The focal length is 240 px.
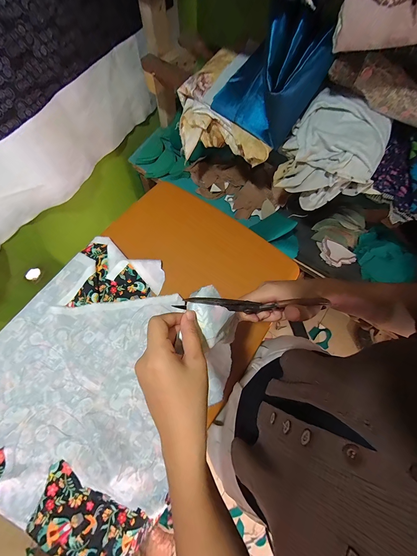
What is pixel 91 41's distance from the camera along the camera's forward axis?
1.903 ft

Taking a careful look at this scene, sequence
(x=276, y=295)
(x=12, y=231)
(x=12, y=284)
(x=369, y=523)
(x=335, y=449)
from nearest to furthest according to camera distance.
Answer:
(x=369, y=523) < (x=335, y=449) < (x=276, y=295) < (x=12, y=231) < (x=12, y=284)

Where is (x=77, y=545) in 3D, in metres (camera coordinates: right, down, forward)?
(-0.225, 0.462, 0.417)

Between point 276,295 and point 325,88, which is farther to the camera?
point 325,88

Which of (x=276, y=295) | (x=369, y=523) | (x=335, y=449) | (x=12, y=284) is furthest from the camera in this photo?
(x=12, y=284)

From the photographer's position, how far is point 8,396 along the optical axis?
0.496 meters

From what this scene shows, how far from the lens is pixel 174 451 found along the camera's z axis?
8.14 inches

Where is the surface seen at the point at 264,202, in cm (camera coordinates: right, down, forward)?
(17.6, -23.7, 76.2)

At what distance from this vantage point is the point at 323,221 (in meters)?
0.726

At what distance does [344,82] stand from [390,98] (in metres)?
0.088

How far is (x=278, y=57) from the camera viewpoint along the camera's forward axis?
40.8cm

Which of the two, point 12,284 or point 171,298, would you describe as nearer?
point 171,298

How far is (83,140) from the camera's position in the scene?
0.711 m

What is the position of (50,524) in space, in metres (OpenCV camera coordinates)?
(-0.278, 0.434, 0.425)

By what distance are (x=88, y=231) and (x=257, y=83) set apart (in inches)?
30.19

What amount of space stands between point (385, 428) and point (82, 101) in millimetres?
885

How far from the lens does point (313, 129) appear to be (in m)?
0.475

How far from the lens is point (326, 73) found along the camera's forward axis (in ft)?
1.482

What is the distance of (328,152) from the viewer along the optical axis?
18.60 inches

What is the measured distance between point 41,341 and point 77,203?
0.521m

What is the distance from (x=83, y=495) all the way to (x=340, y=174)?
2.528 feet

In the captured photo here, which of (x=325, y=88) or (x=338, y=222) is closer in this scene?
(x=325, y=88)

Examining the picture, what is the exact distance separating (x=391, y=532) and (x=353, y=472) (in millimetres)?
31
